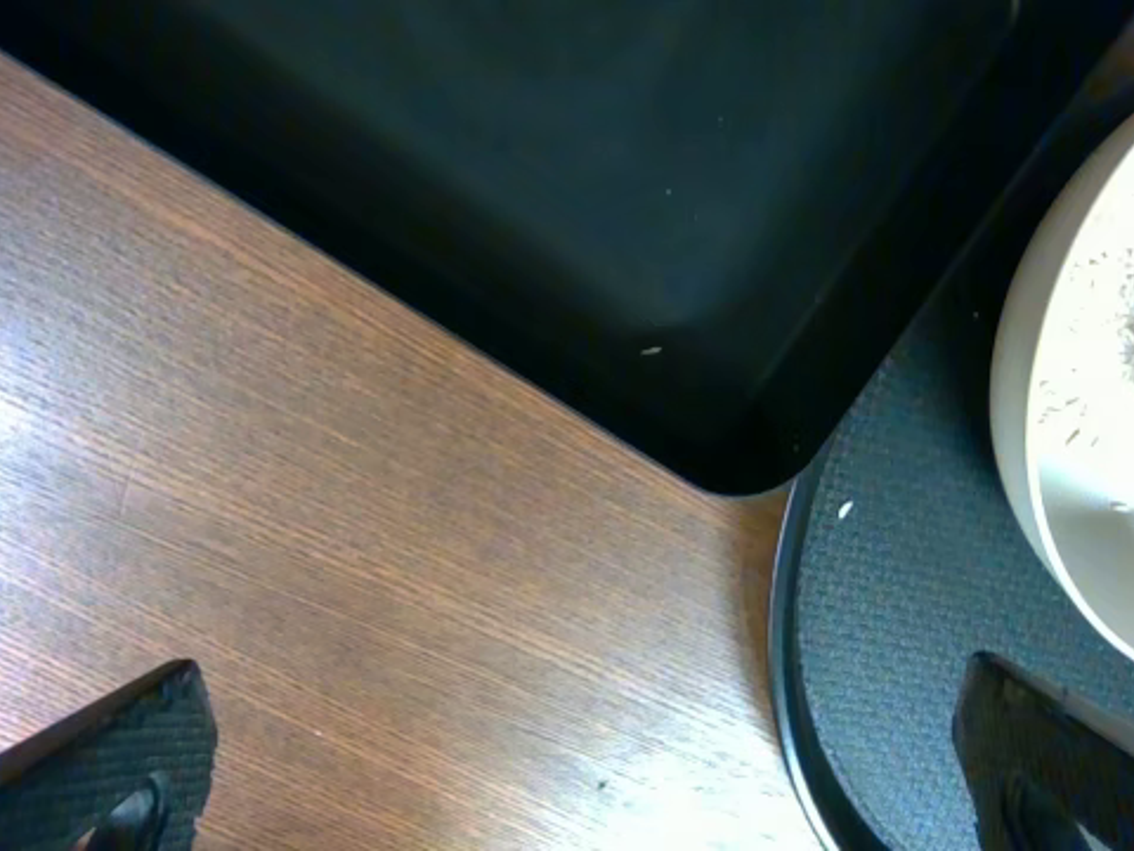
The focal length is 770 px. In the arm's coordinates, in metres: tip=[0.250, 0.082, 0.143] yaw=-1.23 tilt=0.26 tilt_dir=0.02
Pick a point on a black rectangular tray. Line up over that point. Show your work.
Black rectangular tray: at (665, 187)
Going straight down, the gripper lands at: (547, 434)
Gap right in the image ≈ 0.035 m
Gap up in the image ≈ 0.077 m
Image right, in the arm's axes = (cos(yaw), sin(yaw)) = (cos(-1.23), sin(-1.23)) = (0.334, -0.942)
Image up, in the arm's axes = (-sin(yaw), cos(yaw)) = (0.942, 0.334)
Move = gap right · image right + gap up · image up = 0.035 · (0.334, -0.942) + 0.077 · (0.942, 0.334) = (0.084, -0.007) m
New position = tip + move = (0.250, 0.082) + (0.084, -0.007) = (0.334, 0.075) m
Distance to move = √(0.084² + (-0.007)²) = 0.084 m
Lined up before the move (within 0.02 m)? 0.084 ≥ 0.02, so no
